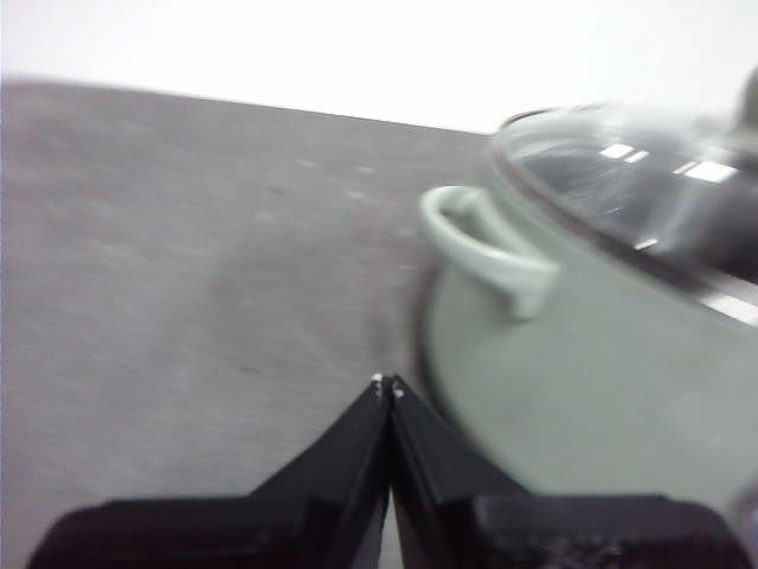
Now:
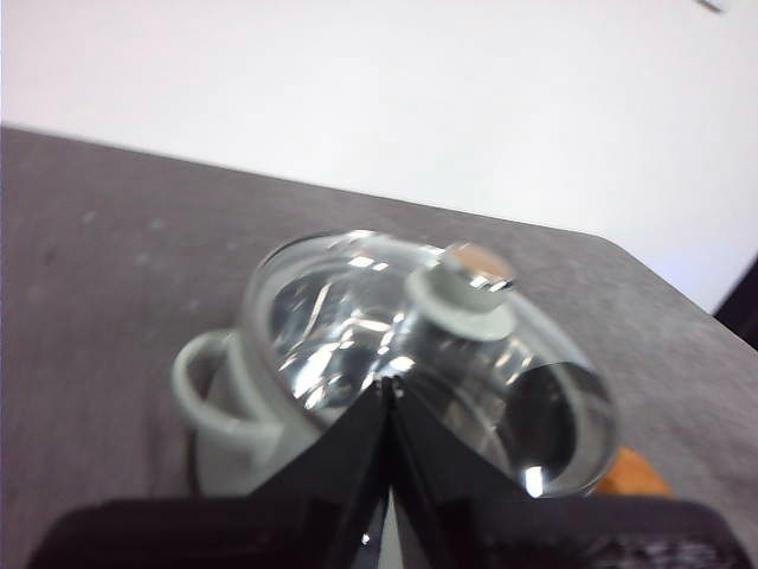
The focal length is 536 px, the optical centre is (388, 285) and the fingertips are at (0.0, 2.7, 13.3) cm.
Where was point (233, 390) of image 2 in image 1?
[490, 234]
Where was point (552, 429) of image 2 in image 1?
out of view
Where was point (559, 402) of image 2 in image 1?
out of view
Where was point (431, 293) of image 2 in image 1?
[742, 124]
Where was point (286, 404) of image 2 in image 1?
[567, 235]
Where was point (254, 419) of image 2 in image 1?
[521, 256]
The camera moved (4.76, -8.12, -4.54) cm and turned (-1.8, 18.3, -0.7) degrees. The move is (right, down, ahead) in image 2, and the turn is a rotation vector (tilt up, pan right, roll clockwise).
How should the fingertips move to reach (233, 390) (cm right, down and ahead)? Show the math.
In image 1: (490, 234)
Lens distortion: small
Without the rotation = (490, 234) rotated by (1.8, -18.3, 0.7) degrees = (318, 218)
Disparity in y = 218 - 390 = -172 px
Pixels from centre = 218 - 285 = -67 px
Depth = (focal length · move down - pixels from centre · move ahead) / disparity = (536 · (-8.12) - (-67) · (-4.54)) / (-172) = (-4352.32 - 304.18) / (-172) = -4656.5 / (-172) = 27.1 cm
Right of the camera = (x - centre x) · depth / focal length = (233 - 388) · 27.1 / 536 = -7.8 cm
Down from the camera = (y - centre y) · depth / focal length = (390 - 285) · 27.1 / 536 = 5.3 cm
Offset = (right, down, depth) - fingertips = (-7.8, 5.3, 27.1) - (0.0, 2.7, 13.3) = (-7.8, 2.6, 13.8) cm
Is that point where the fingertips would close? no
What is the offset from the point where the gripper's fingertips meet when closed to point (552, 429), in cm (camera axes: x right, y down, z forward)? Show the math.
In image 1: out of view, so can't triangulate
Depth ≈ 36.2 cm
Right of the camera = (x - centre x) · depth / focal length = (552 - 388) · 36.2 / 536 = 11.1 cm
Down from the camera = (y - centre y) · depth / focal length = (429 - 285) · 36.2 / 536 = 9.7 cm
Offset = (right, down, depth) - fingertips = (11.1, 9.7, 36.2) - (0.0, 2.7, 13.3) = (11.1, 7.0, 22.9) cm
Is that point where the fingertips would close? no
